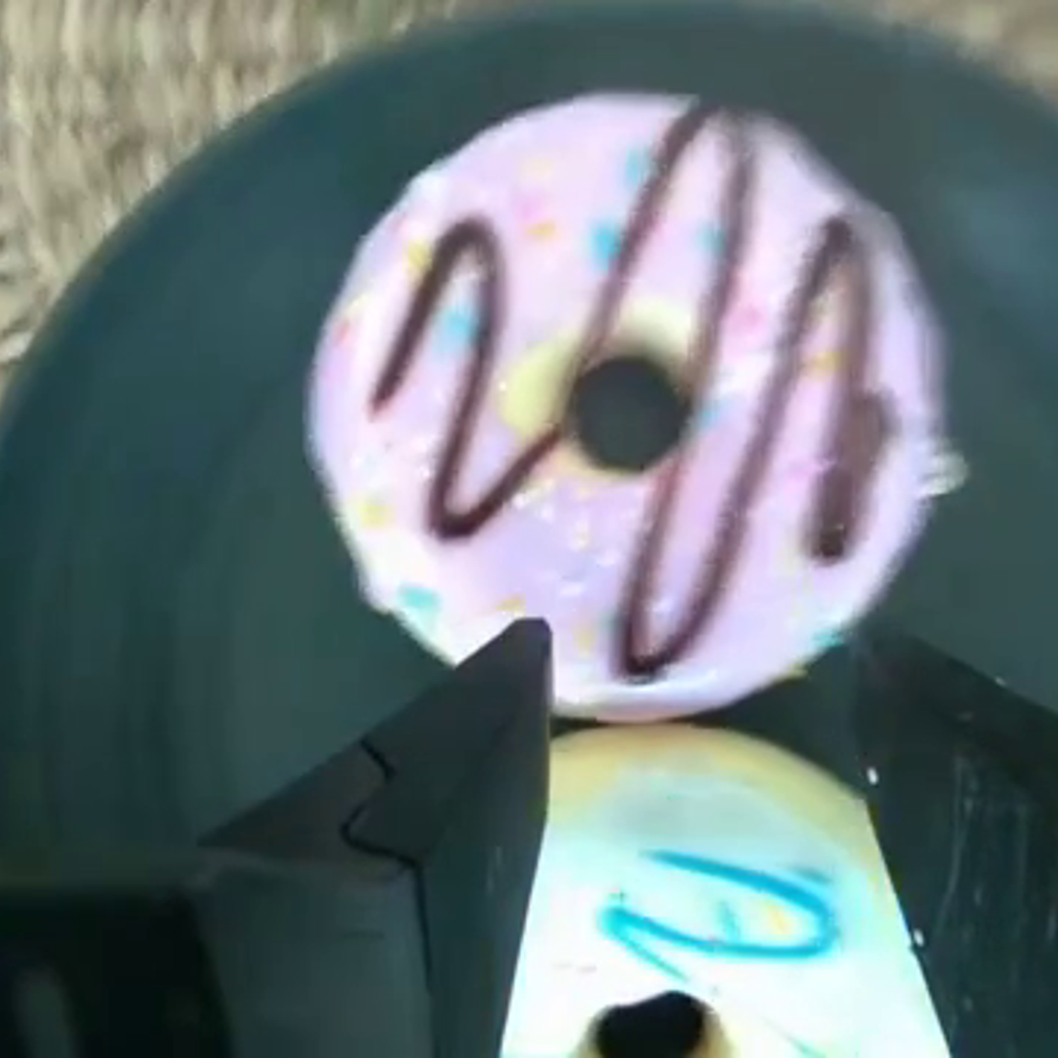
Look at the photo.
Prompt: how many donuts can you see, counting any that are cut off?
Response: there are two donuts in view.

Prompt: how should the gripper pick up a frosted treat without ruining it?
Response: grip it gently by the outer edges so the icing doesn't smear or get squashed.

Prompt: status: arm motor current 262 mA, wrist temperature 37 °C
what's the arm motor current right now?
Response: the arm motor current is 262 mA.

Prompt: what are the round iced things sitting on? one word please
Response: plate

Prompt: How wide do my fingers need to spread to hold the pink donut at (627, 404)?
Response: Maybe 8 cm.

